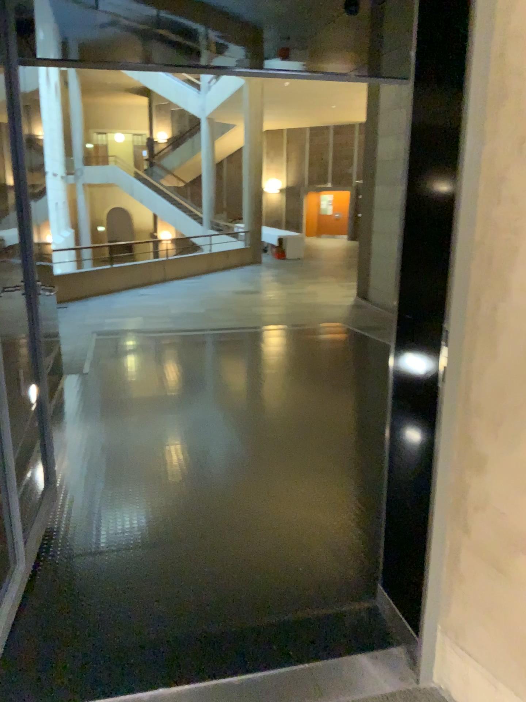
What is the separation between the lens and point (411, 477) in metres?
1.84

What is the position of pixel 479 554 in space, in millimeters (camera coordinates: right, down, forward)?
(582, 563, 1566)

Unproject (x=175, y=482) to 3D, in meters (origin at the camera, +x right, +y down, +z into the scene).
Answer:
(-0.47, 0.76, 3.20)

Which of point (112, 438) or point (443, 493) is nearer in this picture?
point (443, 493)

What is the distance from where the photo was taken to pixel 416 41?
165cm

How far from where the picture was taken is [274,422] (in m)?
4.01

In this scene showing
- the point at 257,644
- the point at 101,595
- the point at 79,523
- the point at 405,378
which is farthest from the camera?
the point at 79,523

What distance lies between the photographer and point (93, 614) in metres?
2.11

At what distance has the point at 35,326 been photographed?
105 inches

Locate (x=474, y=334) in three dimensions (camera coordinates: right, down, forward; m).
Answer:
(0.54, -0.02, 1.50)

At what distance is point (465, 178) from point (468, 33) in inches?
13.1

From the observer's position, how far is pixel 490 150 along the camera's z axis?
138 cm

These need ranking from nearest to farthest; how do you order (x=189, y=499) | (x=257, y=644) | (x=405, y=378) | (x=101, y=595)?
(x=405, y=378)
(x=257, y=644)
(x=101, y=595)
(x=189, y=499)

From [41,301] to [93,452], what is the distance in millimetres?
1311

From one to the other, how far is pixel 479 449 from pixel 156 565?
1.49 meters

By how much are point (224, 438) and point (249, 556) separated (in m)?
1.37

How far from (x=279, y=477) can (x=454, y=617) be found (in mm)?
1642

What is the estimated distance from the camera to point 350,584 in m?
2.28

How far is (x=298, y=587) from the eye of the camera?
2.26 m

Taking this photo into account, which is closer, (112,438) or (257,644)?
(257,644)

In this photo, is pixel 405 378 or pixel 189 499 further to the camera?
pixel 189 499

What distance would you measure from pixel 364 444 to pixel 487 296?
2338 mm

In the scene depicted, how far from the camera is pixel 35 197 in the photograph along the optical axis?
2580mm
